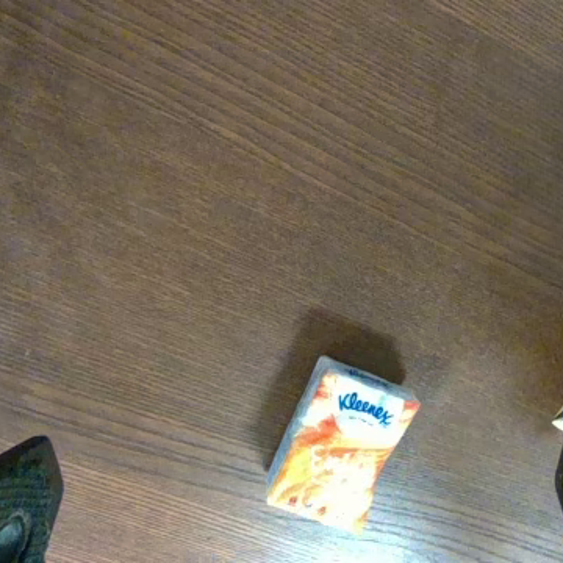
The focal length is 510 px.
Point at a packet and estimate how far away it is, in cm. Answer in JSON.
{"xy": [354, 413], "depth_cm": 23.9}
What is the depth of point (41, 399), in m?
0.248
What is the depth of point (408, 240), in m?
0.263
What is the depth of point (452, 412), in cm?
28.0
